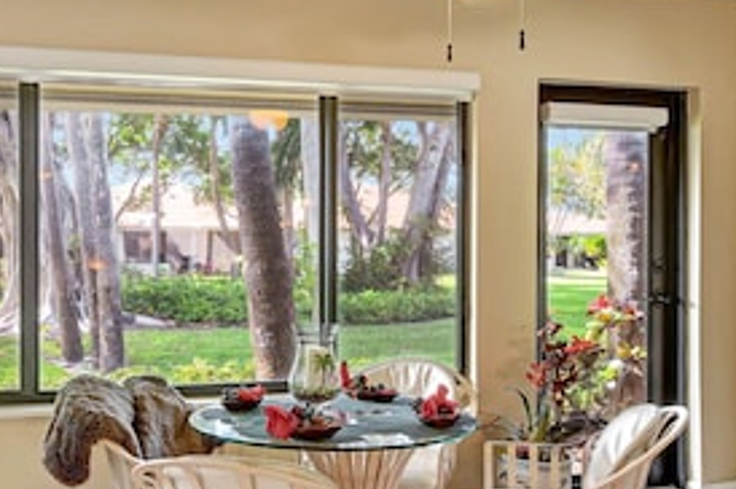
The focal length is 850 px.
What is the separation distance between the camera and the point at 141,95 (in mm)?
3687

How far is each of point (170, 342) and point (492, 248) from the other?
63.6 inches

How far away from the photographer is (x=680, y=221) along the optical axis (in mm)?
4709

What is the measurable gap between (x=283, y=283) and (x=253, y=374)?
1.49ft

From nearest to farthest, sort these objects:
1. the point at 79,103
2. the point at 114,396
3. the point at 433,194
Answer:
1. the point at 114,396
2. the point at 79,103
3. the point at 433,194

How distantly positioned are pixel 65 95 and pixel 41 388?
129 centimetres

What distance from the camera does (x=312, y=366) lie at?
2.89m

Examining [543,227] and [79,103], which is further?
[543,227]

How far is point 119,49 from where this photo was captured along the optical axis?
358 centimetres

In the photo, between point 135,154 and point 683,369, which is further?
point 683,369

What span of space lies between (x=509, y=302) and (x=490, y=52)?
48.3 inches

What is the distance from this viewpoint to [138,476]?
2.13 meters

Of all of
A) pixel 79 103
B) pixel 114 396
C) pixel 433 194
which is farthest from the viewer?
pixel 433 194

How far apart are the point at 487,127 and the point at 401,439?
6.90 feet

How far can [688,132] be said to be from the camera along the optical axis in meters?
4.67

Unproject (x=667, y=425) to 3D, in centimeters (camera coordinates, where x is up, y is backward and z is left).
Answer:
(-54, -262, -87)

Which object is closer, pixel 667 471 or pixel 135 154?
pixel 135 154

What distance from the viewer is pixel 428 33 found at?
4087 millimetres

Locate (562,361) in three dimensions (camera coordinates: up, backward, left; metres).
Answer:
(-0.55, -4.13, -0.90)

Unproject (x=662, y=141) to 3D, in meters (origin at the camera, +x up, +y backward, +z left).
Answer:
(0.56, -4.72, -1.55)

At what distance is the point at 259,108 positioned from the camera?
3.90 m

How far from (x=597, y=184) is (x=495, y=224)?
760 millimetres

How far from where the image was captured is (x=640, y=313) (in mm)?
4705
